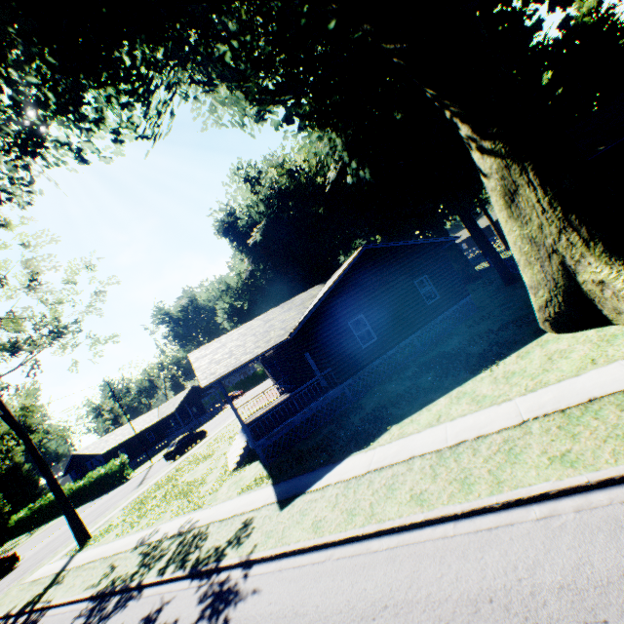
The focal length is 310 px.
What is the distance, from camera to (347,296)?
16.8 m

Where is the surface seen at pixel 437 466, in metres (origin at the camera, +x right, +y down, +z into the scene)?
(2.80, 3.46, 6.98)

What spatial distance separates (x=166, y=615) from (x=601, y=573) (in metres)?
9.11

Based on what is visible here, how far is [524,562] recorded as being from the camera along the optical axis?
422 centimetres

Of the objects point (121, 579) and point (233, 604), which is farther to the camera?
point (121, 579)

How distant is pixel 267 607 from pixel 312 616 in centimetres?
128

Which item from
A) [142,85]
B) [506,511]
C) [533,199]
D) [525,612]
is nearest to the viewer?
[525,612]

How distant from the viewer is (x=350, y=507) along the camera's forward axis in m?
7.36

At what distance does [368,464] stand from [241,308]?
1191 inches

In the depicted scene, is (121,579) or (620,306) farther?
(121,579)

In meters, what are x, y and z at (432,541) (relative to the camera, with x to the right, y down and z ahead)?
(2.06, 3.94, 5.35)

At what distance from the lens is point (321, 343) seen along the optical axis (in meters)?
15.8

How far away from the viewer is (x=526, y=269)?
10.2 metres

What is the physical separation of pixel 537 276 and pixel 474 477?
23.1 feet

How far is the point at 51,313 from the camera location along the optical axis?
2148 cm

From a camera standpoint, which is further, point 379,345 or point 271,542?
point 379,345

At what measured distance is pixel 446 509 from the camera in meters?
5.68

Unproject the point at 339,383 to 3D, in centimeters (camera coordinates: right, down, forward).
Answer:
(140, 360, 1569)

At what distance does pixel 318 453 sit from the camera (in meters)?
11.9

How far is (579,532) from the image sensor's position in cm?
418

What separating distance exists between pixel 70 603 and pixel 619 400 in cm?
1842

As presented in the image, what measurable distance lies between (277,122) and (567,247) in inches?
649

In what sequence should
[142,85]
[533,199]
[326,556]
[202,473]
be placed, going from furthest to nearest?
[202,473]
[142,85]
[533,199]
[326,556]
